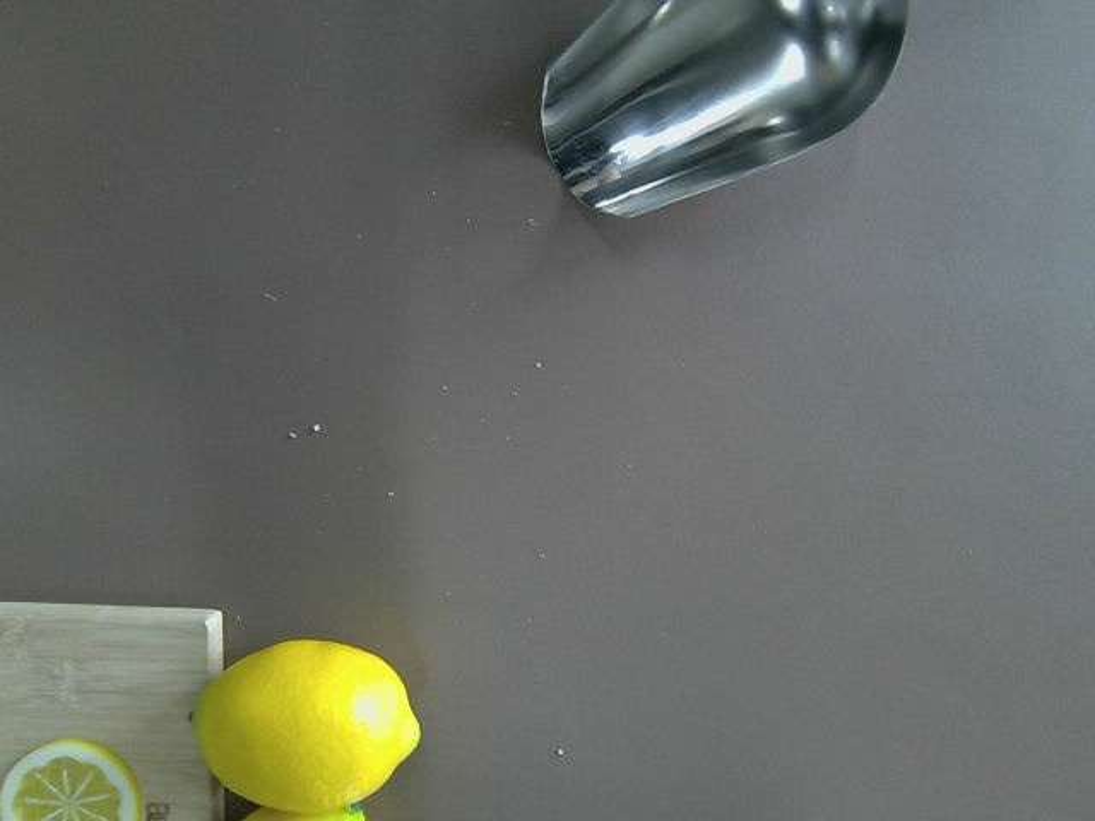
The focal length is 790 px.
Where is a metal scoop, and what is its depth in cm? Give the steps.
Pixel: (721, 93)
Opposite edges: (541, 108), (868, 108)
Size in the image = 868 − 541 = 327 px
Real size ≈ 13.2 cm
Depth = focal length × real size / size in the image = 790 × 13.2 / 327 = 31.9 cm
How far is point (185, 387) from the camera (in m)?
0.352
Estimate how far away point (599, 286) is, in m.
0.354
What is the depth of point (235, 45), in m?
0.340
